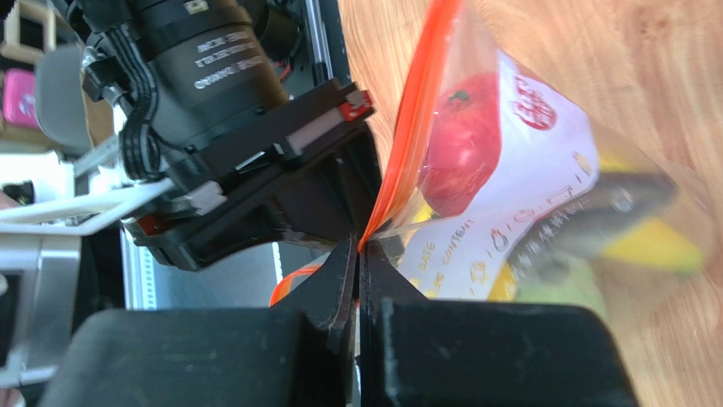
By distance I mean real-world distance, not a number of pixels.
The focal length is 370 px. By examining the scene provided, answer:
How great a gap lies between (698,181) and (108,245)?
943 mm

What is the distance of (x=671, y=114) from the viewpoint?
0.268 metres

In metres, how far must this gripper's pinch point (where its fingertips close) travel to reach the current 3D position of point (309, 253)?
0.322

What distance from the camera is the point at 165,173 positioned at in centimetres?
11.4

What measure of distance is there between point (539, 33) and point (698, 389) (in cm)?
29.9

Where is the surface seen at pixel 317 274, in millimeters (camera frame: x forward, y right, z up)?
(103, -11, -20)

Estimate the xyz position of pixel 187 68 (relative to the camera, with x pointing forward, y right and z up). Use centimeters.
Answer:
(12.4, -5.8, 4.6)

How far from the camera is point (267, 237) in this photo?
0.143m

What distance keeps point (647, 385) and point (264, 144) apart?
0.328 meters

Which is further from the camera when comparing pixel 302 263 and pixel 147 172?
pixel 302 263

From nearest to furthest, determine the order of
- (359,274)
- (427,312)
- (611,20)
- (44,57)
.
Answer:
(427,312), (359,274), (611,20), (44,57)

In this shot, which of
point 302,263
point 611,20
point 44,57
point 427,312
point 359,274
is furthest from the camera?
point 44,57

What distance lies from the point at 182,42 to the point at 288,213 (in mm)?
71

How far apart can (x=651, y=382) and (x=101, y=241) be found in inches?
36.30

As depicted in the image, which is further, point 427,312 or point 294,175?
point 294,175

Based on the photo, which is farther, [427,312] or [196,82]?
[196,82]

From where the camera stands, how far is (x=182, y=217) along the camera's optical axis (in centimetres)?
12.6

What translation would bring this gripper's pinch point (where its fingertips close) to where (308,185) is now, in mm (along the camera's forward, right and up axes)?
(9, -20, 24)

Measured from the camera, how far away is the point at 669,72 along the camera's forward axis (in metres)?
0.269

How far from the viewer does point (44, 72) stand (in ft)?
3.921

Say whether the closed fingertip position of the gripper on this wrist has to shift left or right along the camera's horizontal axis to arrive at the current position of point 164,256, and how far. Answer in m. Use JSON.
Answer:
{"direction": "left", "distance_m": 0.070}

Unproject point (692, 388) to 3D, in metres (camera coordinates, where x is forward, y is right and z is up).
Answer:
(0.256, 0.237, -0.132)

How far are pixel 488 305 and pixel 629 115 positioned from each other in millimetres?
328

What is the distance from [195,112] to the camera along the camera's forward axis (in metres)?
0.126

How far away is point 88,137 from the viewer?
1.213 meters

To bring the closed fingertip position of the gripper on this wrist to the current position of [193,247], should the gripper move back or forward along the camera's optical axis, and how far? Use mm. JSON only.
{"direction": "back", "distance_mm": 28}

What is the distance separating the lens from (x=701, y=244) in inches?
9.99
